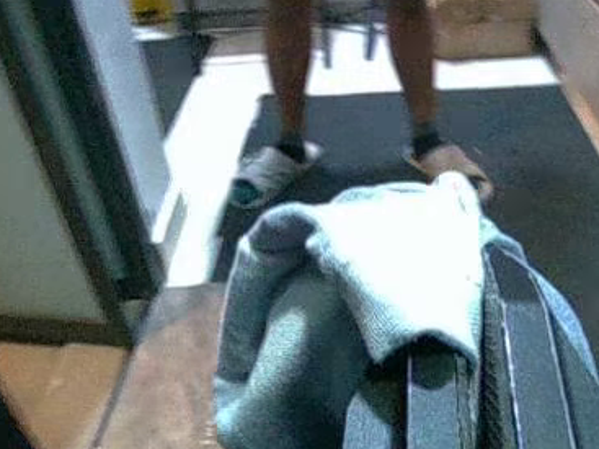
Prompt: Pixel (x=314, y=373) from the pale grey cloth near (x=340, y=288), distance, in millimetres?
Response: 21 millimetres

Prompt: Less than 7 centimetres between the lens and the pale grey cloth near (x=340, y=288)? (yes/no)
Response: No

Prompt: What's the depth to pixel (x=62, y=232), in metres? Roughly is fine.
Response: 1.08 metres

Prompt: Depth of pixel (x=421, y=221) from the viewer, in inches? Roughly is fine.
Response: 4 inches

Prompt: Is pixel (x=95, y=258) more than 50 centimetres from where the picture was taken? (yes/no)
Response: Yes

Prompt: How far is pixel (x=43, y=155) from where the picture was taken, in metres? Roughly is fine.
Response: 0.98 metres

